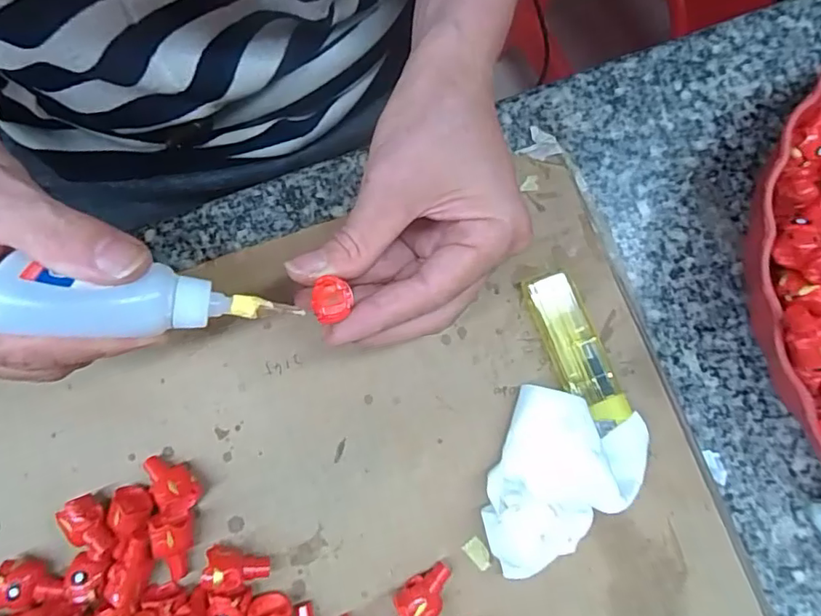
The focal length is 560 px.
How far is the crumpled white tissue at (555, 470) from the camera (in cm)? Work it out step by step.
Edge pixels: (570, 393), (515, 579)
Physical span ≈ 8.0 cm
Span in pixels = √((570 - 515)² + (579 - 393)²) = 194 px
Depth = focal length × physical span / span in pixels = 560 × 8.0 / 194 = 23.1 cm
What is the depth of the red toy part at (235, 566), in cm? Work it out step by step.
Edge pixels: (203, 570), (270, 570)
Physical span ≈ 2.7 cm
Span in pixels = 270 - 203 = 67 px
Depth = focal length × physical span / span in pixels = 560 × 2.7 / 67 = 22.6 cm
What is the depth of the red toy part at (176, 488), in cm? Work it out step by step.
Edge pixels: (156, 456), (180, 518)
Physical span ≈ 2.8 cm
Span in pixels = √((180 - 156)² + (518 - 456)²) = 66 px
Depth = focal length × physical span / span in pixels = 560 × 2.8 / 66 = 23.8 cm
